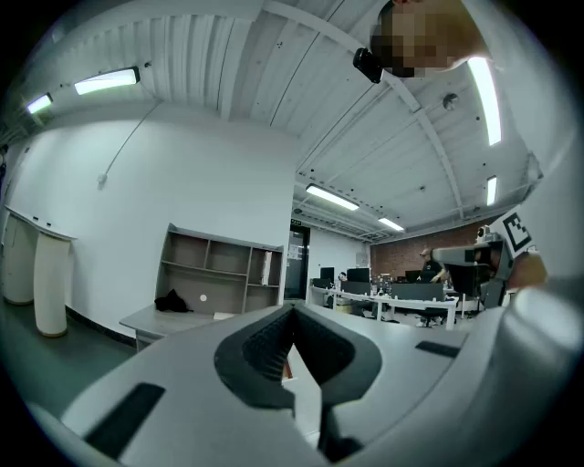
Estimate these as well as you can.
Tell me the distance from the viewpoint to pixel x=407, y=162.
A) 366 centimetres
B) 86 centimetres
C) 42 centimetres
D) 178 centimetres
D
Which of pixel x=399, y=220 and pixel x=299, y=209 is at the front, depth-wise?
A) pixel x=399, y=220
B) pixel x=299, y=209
B
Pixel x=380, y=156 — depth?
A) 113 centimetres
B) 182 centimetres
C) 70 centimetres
B
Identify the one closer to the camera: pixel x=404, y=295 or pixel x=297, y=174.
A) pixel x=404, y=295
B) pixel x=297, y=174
A
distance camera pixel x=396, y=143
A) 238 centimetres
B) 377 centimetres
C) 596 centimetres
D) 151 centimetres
D
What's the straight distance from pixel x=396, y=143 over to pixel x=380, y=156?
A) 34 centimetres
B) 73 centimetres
A
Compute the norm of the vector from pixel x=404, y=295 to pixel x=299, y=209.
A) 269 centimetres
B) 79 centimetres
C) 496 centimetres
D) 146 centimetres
A
